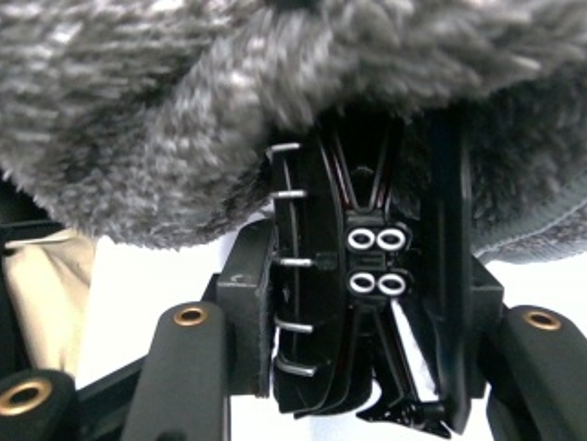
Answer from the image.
Input: What distance is the spot at (10,331) from the camera at? No need to be exact.
Output: 0.26m or so.
Input: What distance separates the spot at (199,177) from the spot at (331,318)? No need to be exact.
Output: Close to 0.04m.
Input: Is the spot at (538,294) farther from the camera than the spot at (199,177)? (Y/N)
Output: Y.
Input: Could you estimate how far the spot at (132,125) is from the camera? No need to be exact.
Output: Roughly 0.07m from the viewpoint.
Input: What's the camera depth reading for the spot at (409,180)? No need to be exact.
Output: Depth: 0.07m.
